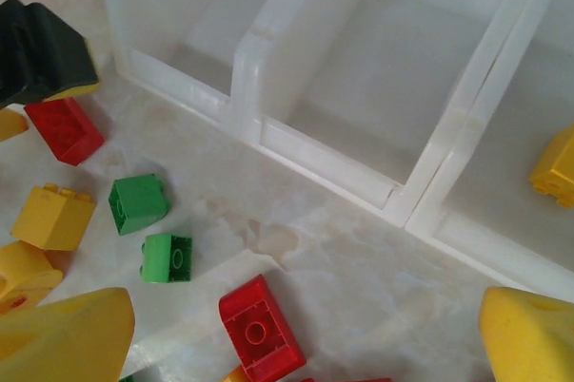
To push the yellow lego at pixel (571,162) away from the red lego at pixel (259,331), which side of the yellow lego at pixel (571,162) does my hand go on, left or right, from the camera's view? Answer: left
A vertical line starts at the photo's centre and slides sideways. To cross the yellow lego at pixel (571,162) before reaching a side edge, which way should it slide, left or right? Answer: right
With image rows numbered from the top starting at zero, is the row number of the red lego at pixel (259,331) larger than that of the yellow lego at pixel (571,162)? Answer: yes
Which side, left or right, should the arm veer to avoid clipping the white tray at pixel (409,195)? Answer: left
